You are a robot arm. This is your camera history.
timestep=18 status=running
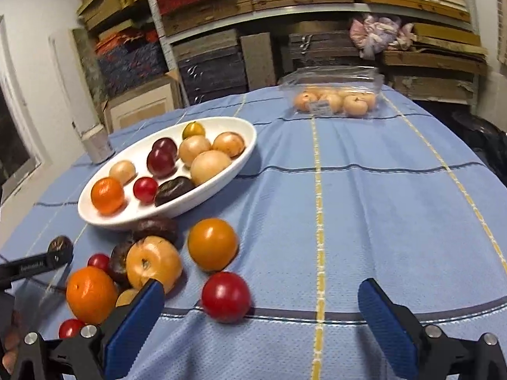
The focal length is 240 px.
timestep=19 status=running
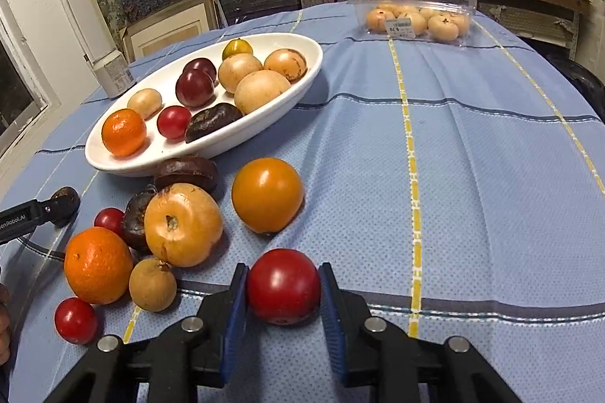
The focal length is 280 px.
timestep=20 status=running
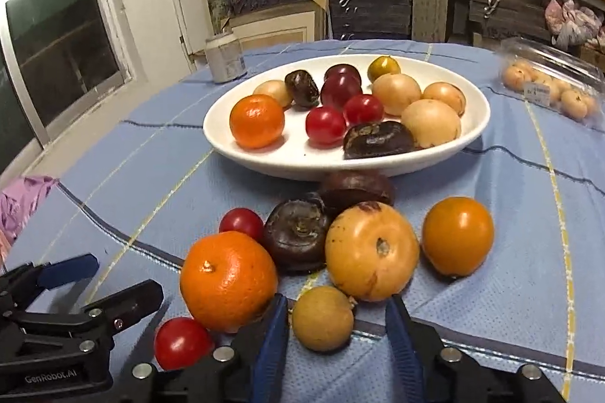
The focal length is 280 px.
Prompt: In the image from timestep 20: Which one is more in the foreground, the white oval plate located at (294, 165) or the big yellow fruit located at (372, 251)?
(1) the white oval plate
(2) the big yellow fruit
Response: (2)

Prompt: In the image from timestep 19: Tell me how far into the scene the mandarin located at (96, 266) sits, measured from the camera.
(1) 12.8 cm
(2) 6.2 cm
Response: (1)

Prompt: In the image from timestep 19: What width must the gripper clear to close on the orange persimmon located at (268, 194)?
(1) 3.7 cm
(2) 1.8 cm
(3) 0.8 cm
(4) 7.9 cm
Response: (1)

